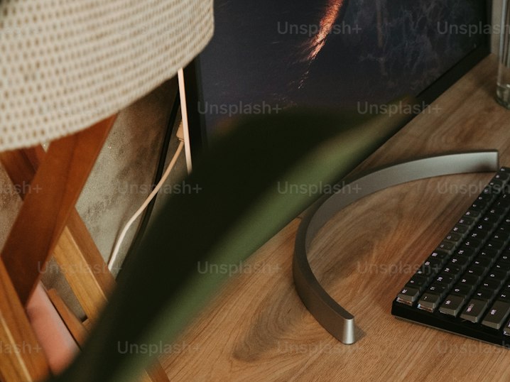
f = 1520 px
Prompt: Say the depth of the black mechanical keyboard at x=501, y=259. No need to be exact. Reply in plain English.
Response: Roughly 1.4 meters.

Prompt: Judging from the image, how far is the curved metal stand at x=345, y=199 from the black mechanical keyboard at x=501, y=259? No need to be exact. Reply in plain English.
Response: They're about 0.2 meters apart.

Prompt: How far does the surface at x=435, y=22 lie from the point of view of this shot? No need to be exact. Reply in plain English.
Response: Close to 1.6 meters.

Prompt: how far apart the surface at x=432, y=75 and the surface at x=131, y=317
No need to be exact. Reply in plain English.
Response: Somewhere around 1.0 meters.

